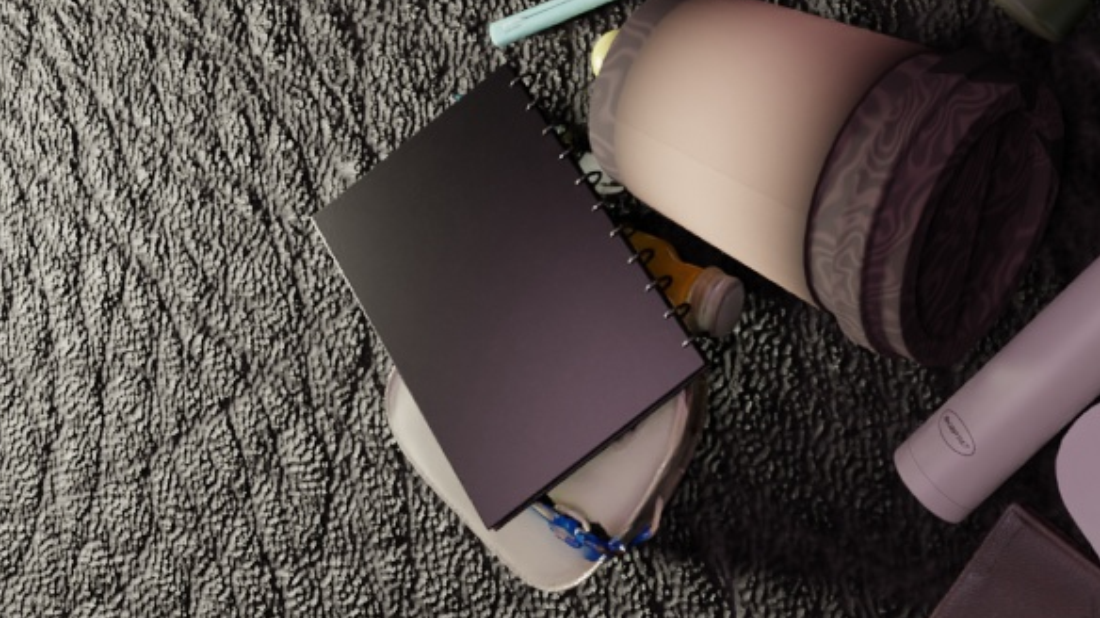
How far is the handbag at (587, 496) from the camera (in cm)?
104.9
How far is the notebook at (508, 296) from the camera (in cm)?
103.0
